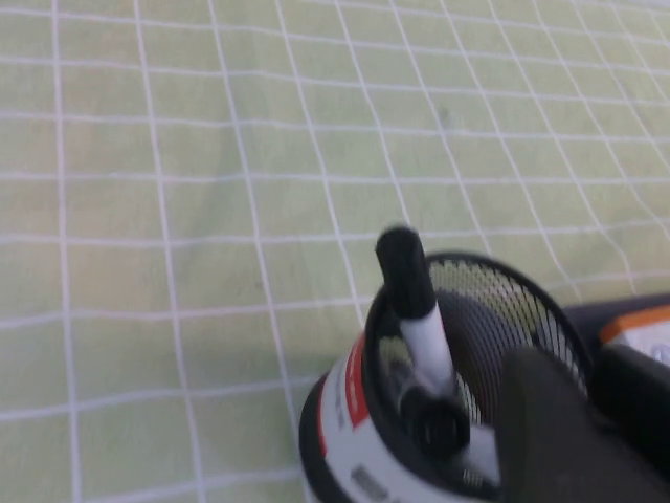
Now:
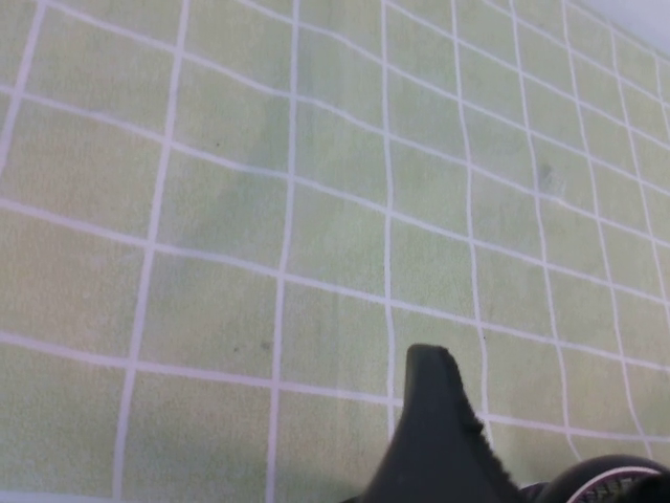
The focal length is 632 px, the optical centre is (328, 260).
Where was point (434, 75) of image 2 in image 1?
[339, 74]
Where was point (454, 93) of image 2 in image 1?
[357, 82]
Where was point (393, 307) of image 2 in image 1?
[343, 240]
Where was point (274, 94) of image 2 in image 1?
[222, 126]
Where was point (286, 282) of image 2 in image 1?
[262, 243]
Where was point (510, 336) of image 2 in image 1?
[440, 237]
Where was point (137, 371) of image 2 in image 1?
[179, 318]
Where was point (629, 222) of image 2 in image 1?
[529, 130]
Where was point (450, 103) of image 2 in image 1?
[355, 89]
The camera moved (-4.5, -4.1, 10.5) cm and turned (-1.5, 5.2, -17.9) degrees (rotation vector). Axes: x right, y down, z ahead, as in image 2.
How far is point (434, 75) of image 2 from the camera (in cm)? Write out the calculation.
In image 1: (339, 74)
Lens distortion: small
With the camera's turn undone = (339, 74) rotated by (1.5, -5.2, 17.9) degrees = (342, 60)
Disparity in x = 342 - 434 = -92 px
Pixels from centre = 342 - 328 = 14 px
Depth = (focal length * move right - pixels from centre * move ahead) / disparity = (632 * (-4.5) - 14 * 10.5) / (-92) = (-2844 - 147) / (-92) = -2991 / (-92) = 32.5 cm
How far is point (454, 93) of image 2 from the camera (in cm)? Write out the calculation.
In image 1: (357, 82)
Lens distortion: small
With the camera's turn undone = (357, 82) rotated by (1.5, -5.2, 17.9) degrees = (357, 74)
Disparity in x = 357 - 454 = -97 px
Pixels from centre = 357 - 328 = 29 px
Depth = (focal length * move right - pixels from centre * move ahead) / disparity = (632 * (-4.5) - 29 * 10.5) / (-97) = (-2844 - 304.5) / (-97) = -3148.5 / (-97) = 32.5 cm
